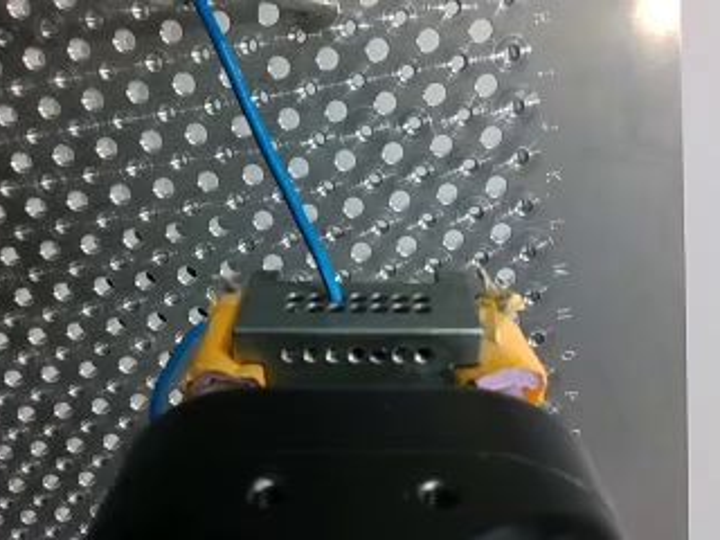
From where the picture was taken, the spot at pixel (664, 370) is about 0.325 meters away.
The spot at pixel (230, 32) sits 0.300 meters from the camera.
The vector from the spot at pixel (3, 388) to the spot at pixel (127, 201) has a length of 0.132 meters.
Seen from the camera, the spot at pixel (1, 347) lies at a depth of 0.359 meters.
The depth at the spot at pixel (127, 201) is 0.328 meters.
The distance between the lens and the spot at pixel (3, 388) is 0.367 meters.
The segment joining the spot at pixel (664, 370) and the spot at pixel (50, 408) has a length of 0.318 meters.
The range from the camera to the spot at pixel (50, 408) is 0.367 meters.
